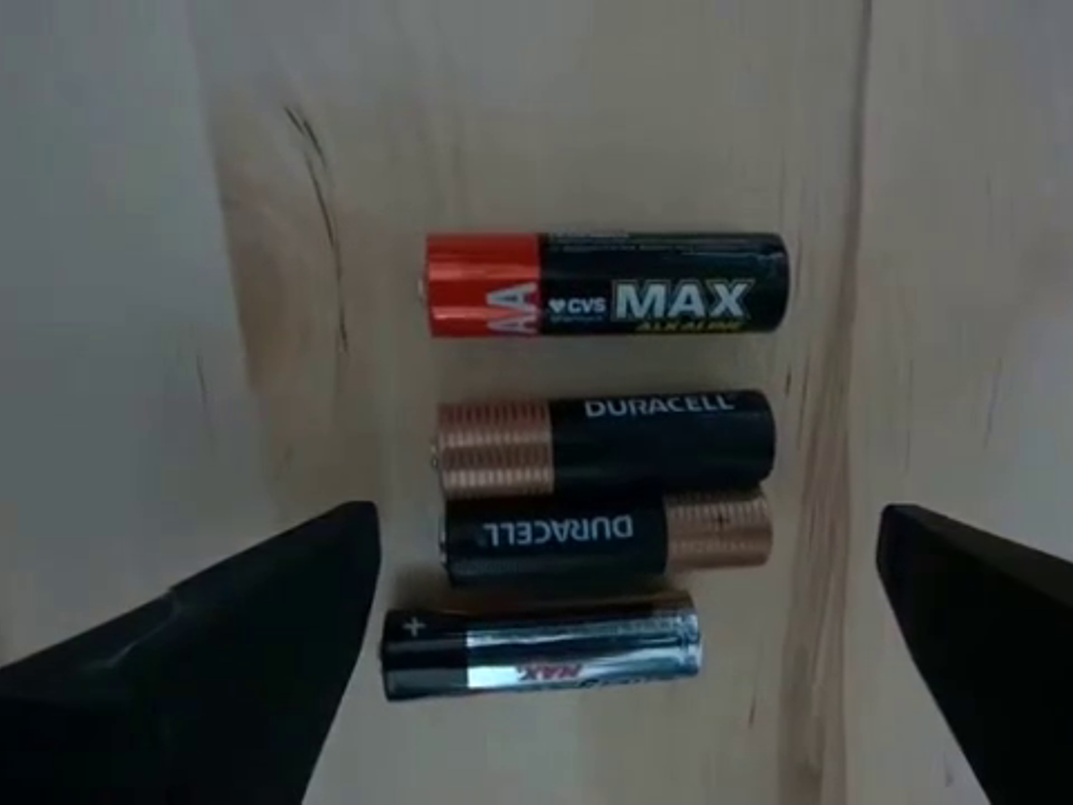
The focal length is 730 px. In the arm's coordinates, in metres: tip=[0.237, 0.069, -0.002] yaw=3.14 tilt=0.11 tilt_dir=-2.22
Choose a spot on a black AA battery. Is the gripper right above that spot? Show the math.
Black AA battery: at (671, 443)
Going straight down, the gripper lands at: (631, 531)
Offset right in the picture ≈ 0.005 m
Offset up in the picture ≈ 0.014 m
Picture right, in the arm's axes = (cos(yaw), sin(yaw)) = (cos(3.14), sin(3.14)) = (-1.000, 0.002)
Picture up, in the arm's axes = (-sin(yaw), cos(yaw)) = (-0.002, -1.000)
Move = offset right · picture right + offset up · picture up = 0.005 · (-1.000, 0.002) + 0.014 · (-0.002, -1.000) = (-0.005, -0.014) m
New position = tip + move = (0.237, 0.069) + (-0.005, -0.014) = (0.232, 0.055) m
Distance to move = √((-0.005)² + (-0.014)²) = 0.015 m
Lined up (within 0.02 m)? 0.015 < 0.02, so yes
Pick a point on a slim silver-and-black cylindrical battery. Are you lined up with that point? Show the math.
Slim silver-and-black cylindrical battery: at (586, 645)
Going straight down, the gripper lands at: (631, 531)
Offset right in the picture ≈ -0.006 m
Offset up in the picture ≈ -0.019 m
Picture right, in the arm's axes = (cos(yaw), sin(yaw)) = (cos(3.14), sin(3.14)) = (-1.000, 0.002)
Picture up, in the arm's axes = (-sin(yaw), cos(yaw)) = (-0.002, -1.000)
Move = offset right · picture right + offset up · picture up = -0.006 · (-1.000, 0.002) + (-0.019) · (-0.002, -1.000) = (0.006, 0.019) m
New position = tip + move = (0.237, 0.069) + (0.006, 0.019) = (0.243, 0.088) m
Distance to move = √(0.006² + 0.019²) = 0.01992 m
Lined up (within 0.02 m)? 0.01992 < 0.02, so yes
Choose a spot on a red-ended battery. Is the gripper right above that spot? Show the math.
Red-ended battery: at (557, 282)
Going straight down, the gripper lands at: (631, 531)
Offset right in the picture ≈ -0.011 m
Offset up in the picture ≈ 0.037 m
Picture right, in the arm's axes = (cos(yaw), sin(yaw)) = (cos(3.14), sin(3.14)) = (-1.000, 0.002)
Picture up, in the arm's axes = (-sin(yaw), cos(yaw)) = (-0.002, -1.000)
Move = offset right · picture right + offset up · picture up = -0.011 · (-1.000, 0.002) + 0.037 · (-0.002, -1.000) = (0.011, -0.037) m
New position = tip + move = (0.237, 0.069) + (0.011, -0.037) = (0.248, 0.032) m
Distance to move = √(0.011² + (-0.037)²) = 0.039 m
Lined up (within 0.02 m)? 0.039 ≥ 0.02, so no
